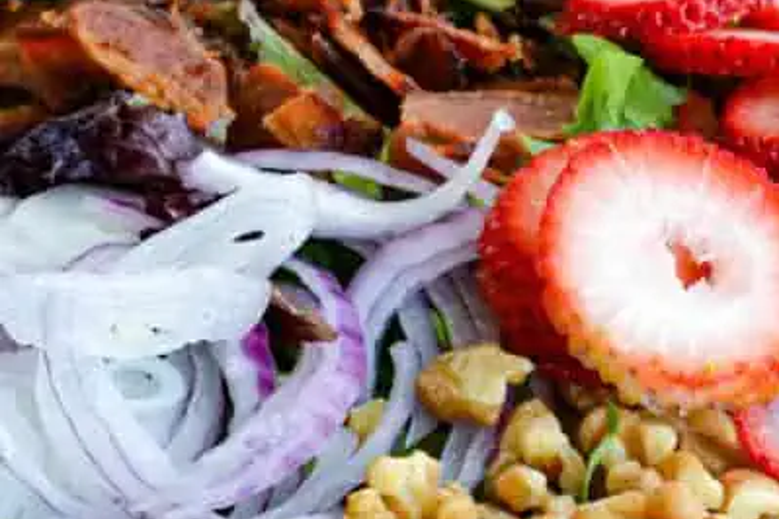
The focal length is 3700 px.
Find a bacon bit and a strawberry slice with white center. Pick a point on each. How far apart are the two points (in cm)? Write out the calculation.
Bacon bit: at (153, 59), depth ~ 63.3 cm
Strawberry slice with white center: at (684, 270), depth ~ 59.1 cm
Difference across the image ~ 10.0 cm
Depth difference = 63.3 - 59.1 = 4.2 cm
Straight-line distance = sqrt(difference across the image**2 + depth difference**2) = sqrt(10.0**2 + 4.2**2) = 10.8 cm
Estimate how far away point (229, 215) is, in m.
0.600
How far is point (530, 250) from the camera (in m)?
0.600
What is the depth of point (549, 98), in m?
0.650
